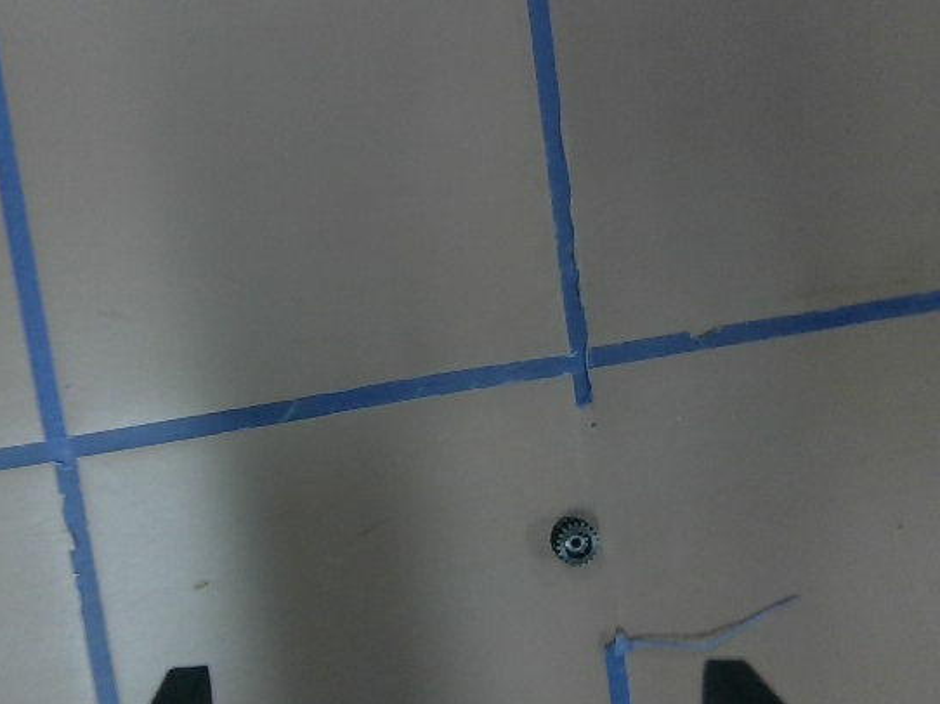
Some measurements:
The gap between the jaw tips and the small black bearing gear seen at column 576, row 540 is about 0.24 m.
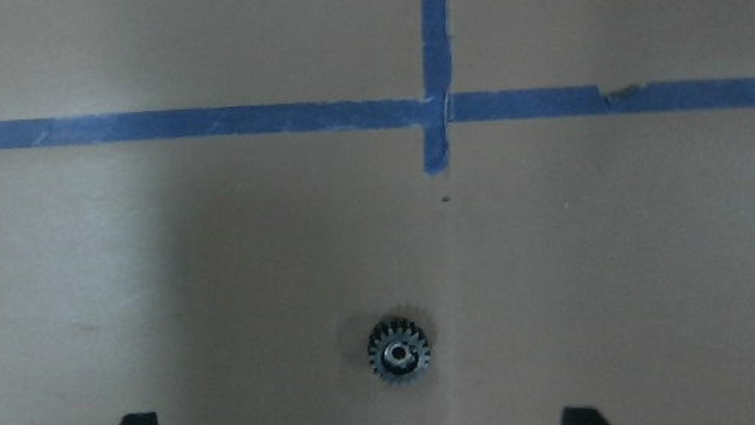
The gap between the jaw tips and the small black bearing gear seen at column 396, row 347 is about 0.08 m.
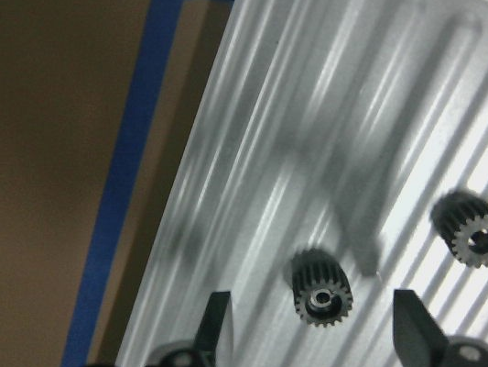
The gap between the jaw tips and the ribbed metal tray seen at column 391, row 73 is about 0.09 m.
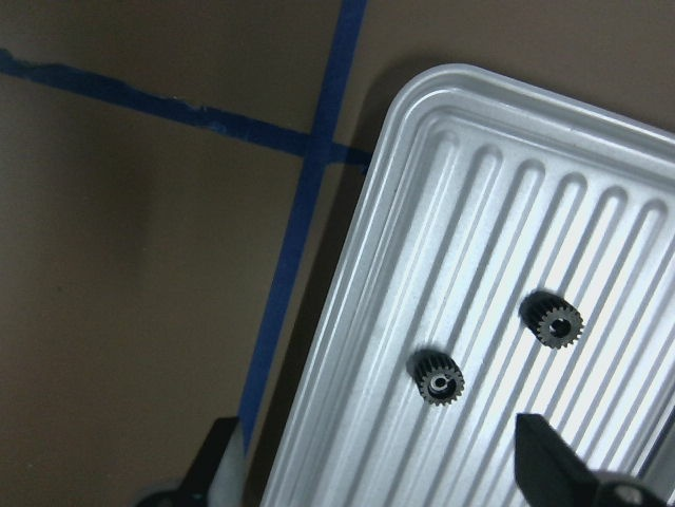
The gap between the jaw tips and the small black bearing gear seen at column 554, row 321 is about 0.11 m.
